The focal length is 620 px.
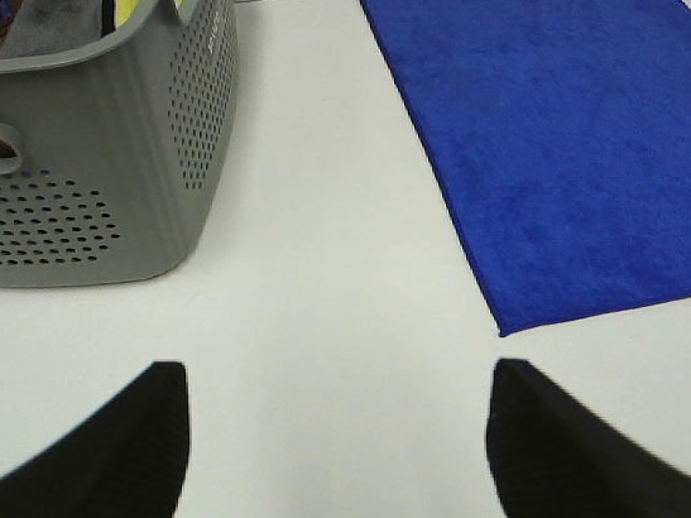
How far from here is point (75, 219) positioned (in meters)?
0.372

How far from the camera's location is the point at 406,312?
0.419 m

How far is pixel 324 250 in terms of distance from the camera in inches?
17.79

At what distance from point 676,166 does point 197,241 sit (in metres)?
0.373

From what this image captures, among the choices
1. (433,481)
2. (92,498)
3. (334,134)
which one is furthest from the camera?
(334,134)

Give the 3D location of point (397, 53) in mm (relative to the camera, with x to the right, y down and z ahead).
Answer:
(49, -195, 588)

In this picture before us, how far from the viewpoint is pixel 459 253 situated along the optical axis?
0.448 m

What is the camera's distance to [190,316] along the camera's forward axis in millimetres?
420

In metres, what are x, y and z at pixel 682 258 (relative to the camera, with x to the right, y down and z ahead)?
(0.233, -0.001, 0.439)

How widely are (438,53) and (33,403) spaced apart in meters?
0.445

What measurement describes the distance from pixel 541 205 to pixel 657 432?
177mm

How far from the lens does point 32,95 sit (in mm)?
294

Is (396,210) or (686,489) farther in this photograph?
(396,210)

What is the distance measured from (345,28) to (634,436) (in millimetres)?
455

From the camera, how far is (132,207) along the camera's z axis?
14.59 inches

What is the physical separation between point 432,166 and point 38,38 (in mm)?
302

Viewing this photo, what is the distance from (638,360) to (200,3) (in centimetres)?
35.8

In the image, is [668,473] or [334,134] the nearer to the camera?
[668,473]

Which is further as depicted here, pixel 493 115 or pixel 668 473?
pixel 493 115

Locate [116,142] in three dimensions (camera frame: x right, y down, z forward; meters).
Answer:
(-0.122, -0.062, 0.330)

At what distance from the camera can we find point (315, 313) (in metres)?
0.419

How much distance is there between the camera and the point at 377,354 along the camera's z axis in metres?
0.400

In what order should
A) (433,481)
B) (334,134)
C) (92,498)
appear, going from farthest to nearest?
(334,134), (433,481), (92,498)
